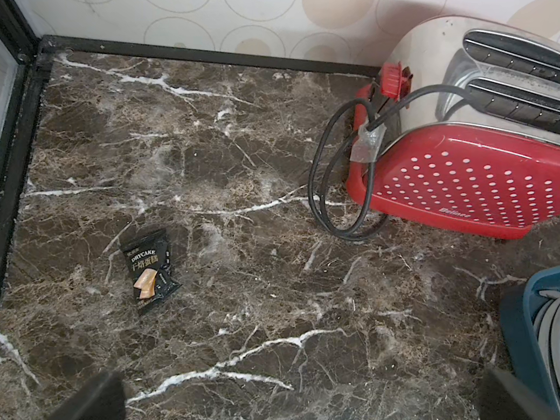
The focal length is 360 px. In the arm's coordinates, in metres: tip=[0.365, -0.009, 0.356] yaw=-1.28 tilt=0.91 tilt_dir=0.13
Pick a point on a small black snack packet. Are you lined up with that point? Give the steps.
Small black snack packet: pixel (147, 253)
Going straight down, the gripper lands at: (241, 367)
Gap right in the image ~ -0.115 m
Gap up in the image ~ 0.112 m
Image right, in the arm's axes = (cos(yaw), sin(yaw)) = (cos(-1.28), sin(-1.28)) = (0.287, -0.958)
Image up, in the arm's axes = (-sin(yaw), cos(yaw)) = (0.958, 0.287)
Move = gap right * image right + gap up * image up = -0.115 * (0.287, -0.958) + 0.112 * (0.958, 0.287) = (0.074, 0.142) m
Target = tip + move = (0.365, -0.009) + (0.074, 0.142) = (0.439, 0.133) m
Distance to move = sqrt(0.074**2 + 0.142**2) = 0.160 m
Lined up (within 0.02 m)? 0.160 >= 0.02, so no
